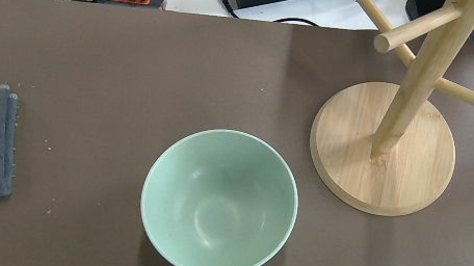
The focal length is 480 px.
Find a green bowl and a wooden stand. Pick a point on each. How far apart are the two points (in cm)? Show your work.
Green bowl: at (219, 192), depth ≈ 45.9 cm
Wooden stand: at (382, 140), depth ≈ 46.6 cm
Gap across the image ≈ 16.4 cm
Depth gap = 46.6 - 45.9 = 0.7 cm
Distance = sqrt(gap across the image^2 + depth gap^2) = sqrt(16.4^2 + 0.7^2) = 16.4 cm
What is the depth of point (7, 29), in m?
0.54
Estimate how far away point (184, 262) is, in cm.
39.7
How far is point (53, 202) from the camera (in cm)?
46.2
